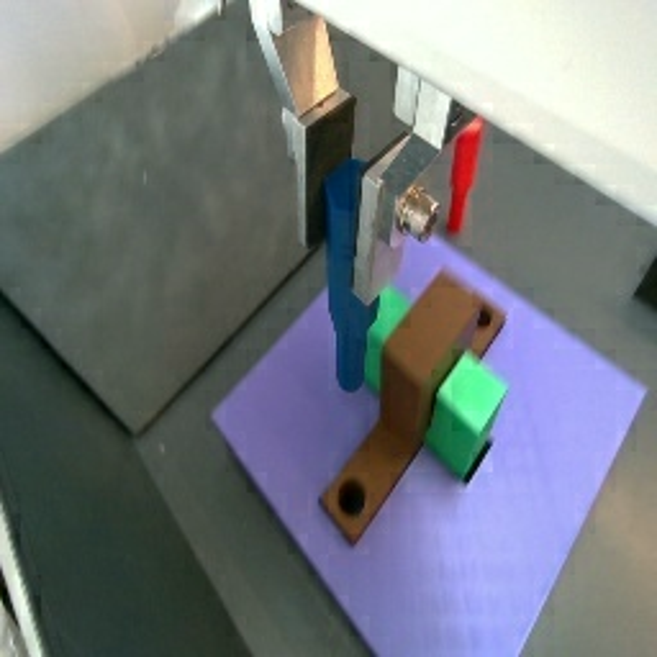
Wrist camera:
<question>For the green block at [465, 411] and the point at [73, 414], whose distance to the camera is larger? Reply in plain English.</question>
<answer>The point at [73, 414] is the farther one.</answer>
<question>What depth would a depth sensor at the camera report for the board at [527, 527]? I need it in centimetres. Reply in plain English.</question>
<answer>Approximately 25.5 centimeters.</answer>
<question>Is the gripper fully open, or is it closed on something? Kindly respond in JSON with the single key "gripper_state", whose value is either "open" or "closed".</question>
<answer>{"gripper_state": "closed"}</answer>
<question>Who is nearer to the camera, the point at [188, 360] or the point at [517, 637]? Reply in plain English.</question>
<answer>That would be the point at [517, 637].</answer>
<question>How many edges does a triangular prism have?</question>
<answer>A triangular prism has nine edges.</answer>
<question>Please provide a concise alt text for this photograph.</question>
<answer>A metal gripper holds a blue peg above a purple board fitted with a brown piece and a green block.</answer>
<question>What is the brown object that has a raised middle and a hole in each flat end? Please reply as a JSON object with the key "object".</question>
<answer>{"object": "bracket"}</answer>
